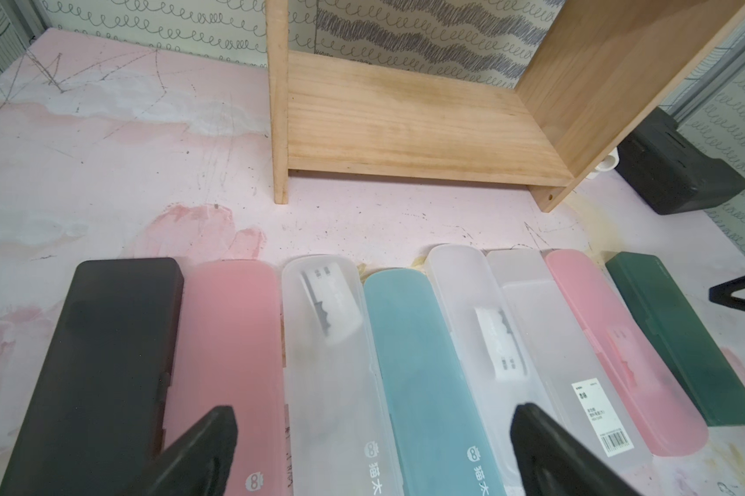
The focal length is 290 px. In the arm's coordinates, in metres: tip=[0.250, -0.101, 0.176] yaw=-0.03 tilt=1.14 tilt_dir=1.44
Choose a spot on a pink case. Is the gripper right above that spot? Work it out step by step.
Pink case: pixel (666, 417)
Where the gripper would land: (330, 462)
Error right in the picture ≈ 0.335 m
Error up in the picture ≈ 0.041 m
Picture right, in the arm's axes = (cos(yaw), sin(yaw)) = (cos(-0.03), sin(-0.03)) = (1.000, -0.030)
Picture up, in the arm's axes = (-sin(yaw), cos(yaw)) = (0.030, 1.000)
Move = error right × picture right + error up × picture up = 0.335 × (1.000, -0.030) + 0.041 × (0.030, 1.000) = (0.336, 0.031) m
Goal = tip + move = (0.250, -0.101) + (0.336, 0.031) = (0.586, -0.070) m
Distance to move = √(0.336² + 0.031²) = 0.337 m
Lined up (within 0.02 m)? 0.337 ≥ 0.02, so no
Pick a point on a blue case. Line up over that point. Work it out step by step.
Blue case: pixel (454, 488)
Where the gripper would land: (330, 462)
Error right in the picture ≈ 0.092 m
Error up in the picture ≈ -0.013 m
Picture right, in the arm's axes = (cos(yaw), sin(yaw)) = (cos(-0.03), sin(-0.03)) = (1.000, -0.030)
Picture up, in the arm's axes = (-sin(yaw), cos(yaw)) = (0.030, 1.000)
Move = error right × picture right + error up × picture up = 0.092 × (1.000, -0.030) + (-0.013) × (0.030, 1.000) = (0.092, -0.016) m
Goal = tip + move = (0.250, -0.101) + (0.092, -0.016) = (0.342, -0.117) m
Distance to move = √(0.092² + (-0.016)²) = 0.093 m
Already lined up (within 0.02 m)? 0.093 ≥ 0.02, so no
